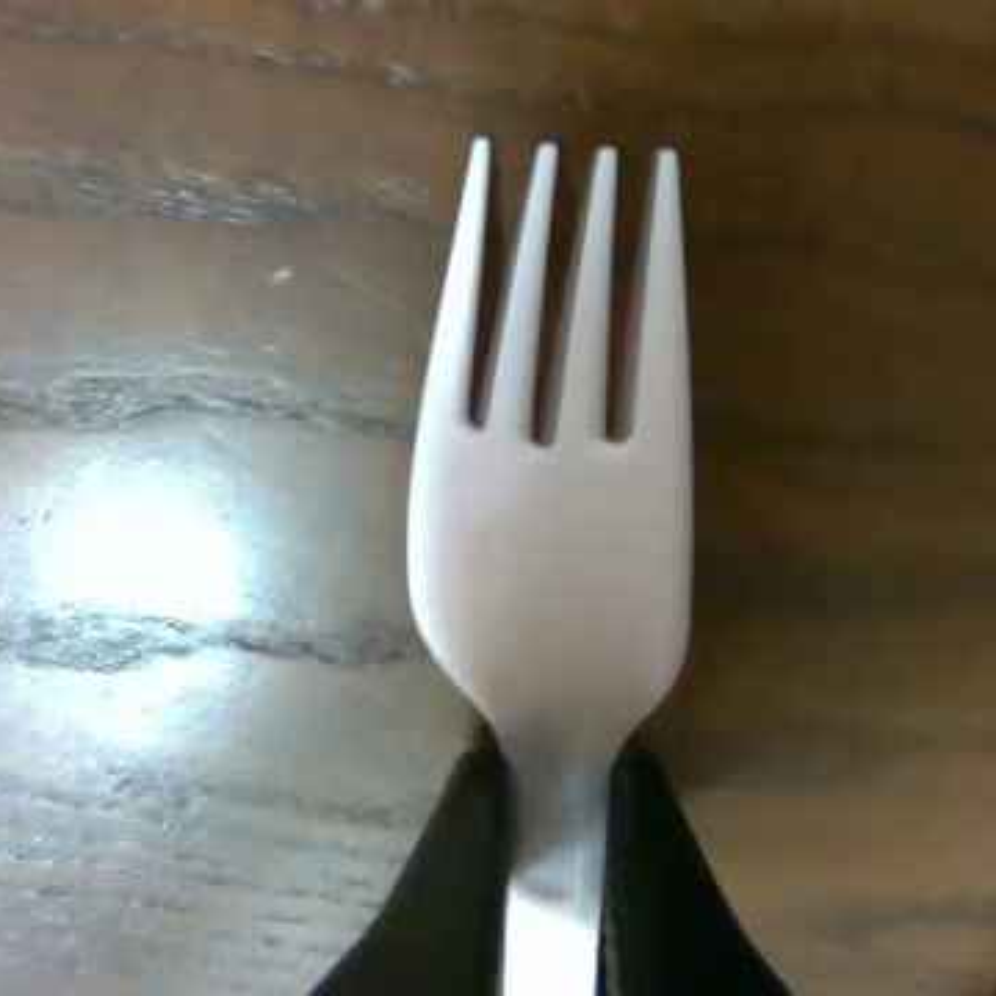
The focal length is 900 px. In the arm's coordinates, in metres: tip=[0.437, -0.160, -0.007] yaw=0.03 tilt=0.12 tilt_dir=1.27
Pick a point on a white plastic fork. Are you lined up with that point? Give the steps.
White plastic fork: at (549, 527)
Spot straight below the gripper: (551, 817)
Gap right in the image ≈ 0.000 m
Gap up in the image ≈ 0.033 m
Image right, in the arm's axes = (cos(yaw), sin(yaw)) = (cos(0.03), sin(0.03)) = (1.000, 0.030)
Image up, in the arm's axes = (-sin(yaw), cos(yaw)) = (-0.030, 1.000)
Move = gap right × image right + gap up × image up = 0.000 × (1.000, 0.030) + 0.033 × (-0.030, 1.000) = (-0.001, 0.033) m
Goal = tip + move = (0.437, -0.160) + (-0.001, 0.033) = (0.436, -0.127) m
Distance to move = √((-0.001)² + 0.033²) = 0.033 m
Lined up (within 0.02 m)? 0.033 ≥ 0.02, so no
